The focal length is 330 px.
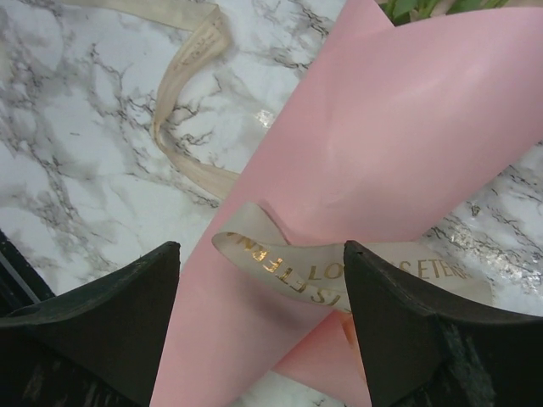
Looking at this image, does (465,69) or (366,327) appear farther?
(465,69)

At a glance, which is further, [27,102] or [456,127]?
[27,102]

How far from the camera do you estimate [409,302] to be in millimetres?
79

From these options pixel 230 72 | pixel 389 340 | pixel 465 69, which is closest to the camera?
pixel 389 340

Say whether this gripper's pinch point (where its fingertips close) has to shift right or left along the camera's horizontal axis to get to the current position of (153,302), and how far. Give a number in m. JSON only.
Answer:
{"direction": "left", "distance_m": 0.036}

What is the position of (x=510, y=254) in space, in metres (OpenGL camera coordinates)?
(0.143, -0.030, -0.198)

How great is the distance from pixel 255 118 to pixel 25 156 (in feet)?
0.87

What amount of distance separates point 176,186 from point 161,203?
2.1cm

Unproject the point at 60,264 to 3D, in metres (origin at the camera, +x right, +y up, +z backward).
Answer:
(-0.207, -0.058, -0.320)

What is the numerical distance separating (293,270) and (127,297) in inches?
3.02

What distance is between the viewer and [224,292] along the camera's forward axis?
0.19m

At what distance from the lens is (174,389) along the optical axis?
0.21m

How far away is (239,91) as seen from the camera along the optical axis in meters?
0.27

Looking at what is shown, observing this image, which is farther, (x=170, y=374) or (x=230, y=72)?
(x=230, y=72)

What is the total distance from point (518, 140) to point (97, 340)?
0.567 feet

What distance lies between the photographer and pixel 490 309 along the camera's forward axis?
0.233 feet

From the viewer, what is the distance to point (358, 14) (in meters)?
0.17

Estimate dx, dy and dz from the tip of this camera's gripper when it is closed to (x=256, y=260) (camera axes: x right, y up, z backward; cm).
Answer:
(-0.2, -0.6, -0.7)

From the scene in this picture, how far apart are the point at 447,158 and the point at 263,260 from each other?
9.2 centimetres

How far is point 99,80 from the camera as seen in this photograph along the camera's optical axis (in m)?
0.32

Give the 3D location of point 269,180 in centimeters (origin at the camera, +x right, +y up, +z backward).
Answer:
(-0.2, 1.3, -17.9)

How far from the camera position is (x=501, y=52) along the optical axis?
5.09 inches

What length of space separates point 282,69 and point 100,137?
0.609 feet

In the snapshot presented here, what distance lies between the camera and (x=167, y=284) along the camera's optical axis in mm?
131

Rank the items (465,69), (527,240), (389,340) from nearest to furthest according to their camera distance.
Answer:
1. (389,340)
2. (465,69)
3. (527,240)

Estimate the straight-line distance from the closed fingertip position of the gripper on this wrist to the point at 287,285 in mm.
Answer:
23

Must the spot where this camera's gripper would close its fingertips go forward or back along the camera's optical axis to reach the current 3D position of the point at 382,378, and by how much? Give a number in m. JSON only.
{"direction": "back", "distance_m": 0.052}
